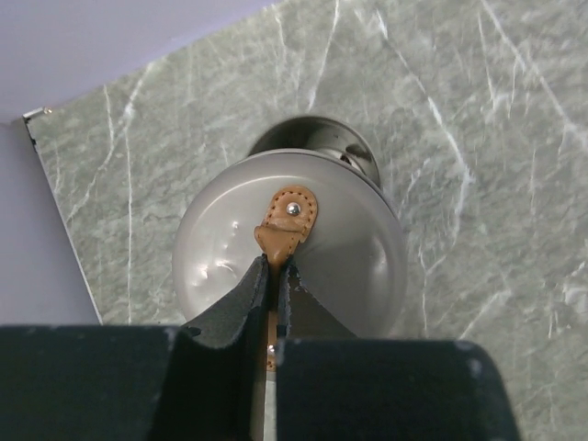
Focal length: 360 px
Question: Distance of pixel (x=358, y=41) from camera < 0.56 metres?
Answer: yes

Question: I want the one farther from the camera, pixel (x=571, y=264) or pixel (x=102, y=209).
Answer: pixel (x=102, y=209)

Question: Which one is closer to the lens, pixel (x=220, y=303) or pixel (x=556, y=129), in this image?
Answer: pixel (x=220, y=303)

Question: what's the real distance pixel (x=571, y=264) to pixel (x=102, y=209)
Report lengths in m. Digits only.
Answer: 0.540

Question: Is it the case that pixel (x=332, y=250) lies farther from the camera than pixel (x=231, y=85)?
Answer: no

